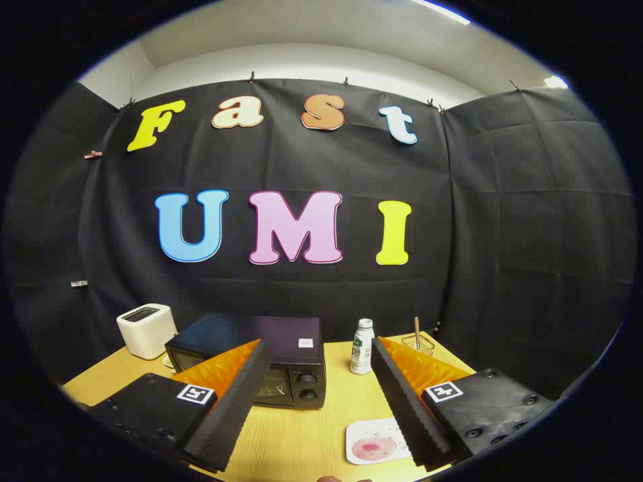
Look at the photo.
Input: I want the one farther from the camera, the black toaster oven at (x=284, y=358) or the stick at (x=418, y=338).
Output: stick
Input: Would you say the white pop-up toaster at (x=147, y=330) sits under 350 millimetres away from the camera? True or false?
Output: false
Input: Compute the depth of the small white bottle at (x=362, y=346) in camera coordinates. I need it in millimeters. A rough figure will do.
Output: 507
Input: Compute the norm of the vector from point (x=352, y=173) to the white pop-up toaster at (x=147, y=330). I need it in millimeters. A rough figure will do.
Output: 1020
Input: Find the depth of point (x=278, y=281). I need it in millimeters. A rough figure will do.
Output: 833
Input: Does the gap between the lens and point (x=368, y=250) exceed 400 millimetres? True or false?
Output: true
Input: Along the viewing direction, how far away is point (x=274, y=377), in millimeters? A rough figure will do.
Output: 327
